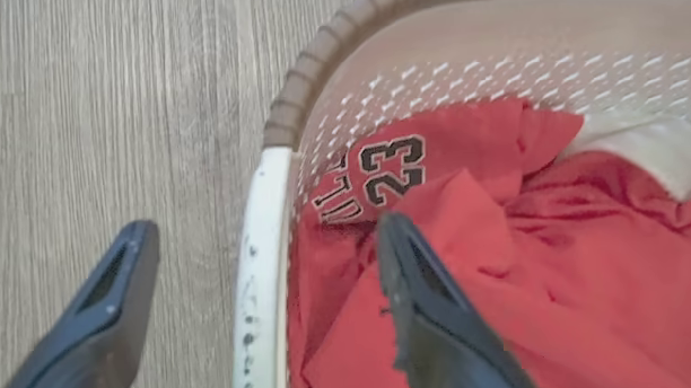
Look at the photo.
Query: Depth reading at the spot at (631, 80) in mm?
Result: 260 millimeters
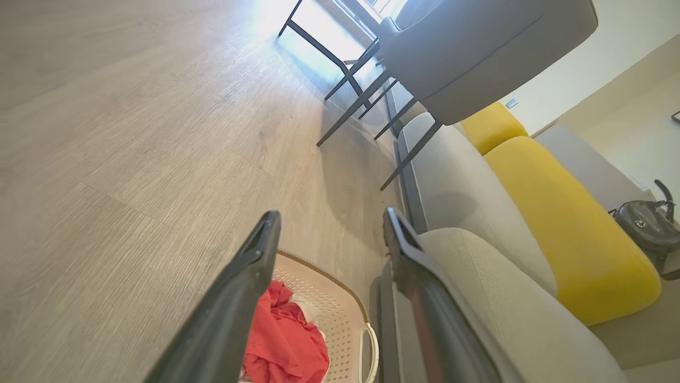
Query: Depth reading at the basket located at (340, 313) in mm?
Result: 557 millimeters
